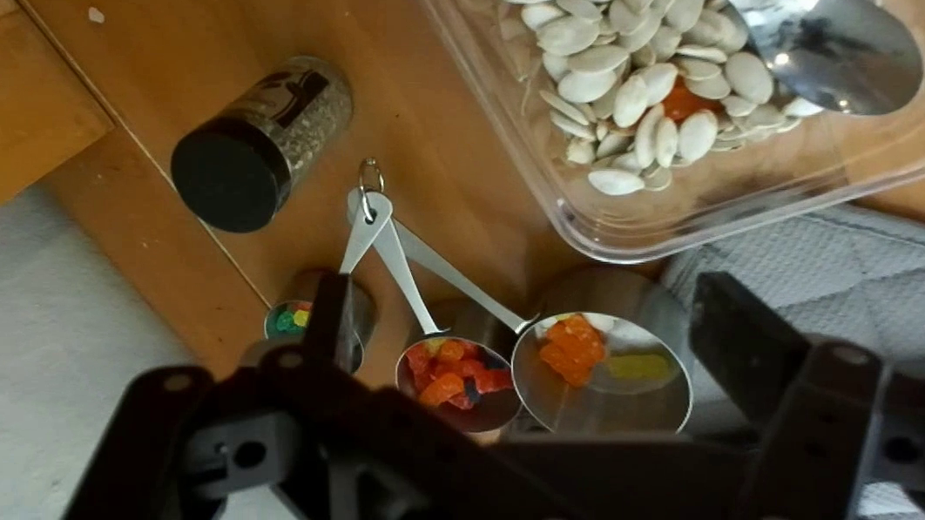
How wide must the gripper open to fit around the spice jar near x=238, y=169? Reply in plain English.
Just about 4.1 cm.

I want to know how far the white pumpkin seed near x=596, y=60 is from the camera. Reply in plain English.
Approximately 22.4 cm.

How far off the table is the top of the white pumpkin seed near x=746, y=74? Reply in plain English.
Its top is 4.3 cm up.

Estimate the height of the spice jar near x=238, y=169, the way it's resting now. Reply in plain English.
It stands 8.9 cm high.

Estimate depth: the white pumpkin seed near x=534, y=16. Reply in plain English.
About 22.4 cm.

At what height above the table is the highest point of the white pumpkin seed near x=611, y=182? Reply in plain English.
It reaches 4.8 cm.

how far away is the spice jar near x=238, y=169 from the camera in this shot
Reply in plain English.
Its depth is about 23.6 cm.

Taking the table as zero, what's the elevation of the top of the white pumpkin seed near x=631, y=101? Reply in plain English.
It reaches 5.1 cm.

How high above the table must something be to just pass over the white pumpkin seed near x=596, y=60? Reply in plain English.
It reaches 4.8 cm.

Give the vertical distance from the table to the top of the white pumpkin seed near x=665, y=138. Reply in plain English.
It reaches 4.9 cm.

